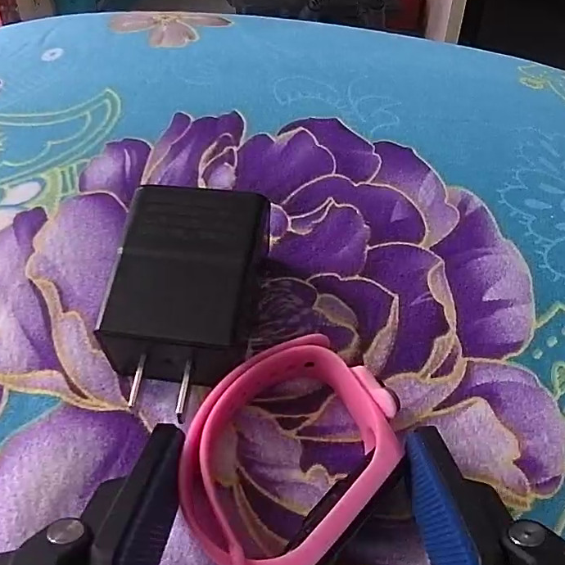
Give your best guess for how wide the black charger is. Around 4.0 cm
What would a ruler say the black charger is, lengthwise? Around 5.6 cm
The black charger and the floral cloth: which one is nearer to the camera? The black charger
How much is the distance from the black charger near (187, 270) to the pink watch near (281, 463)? Around 5.6 cm
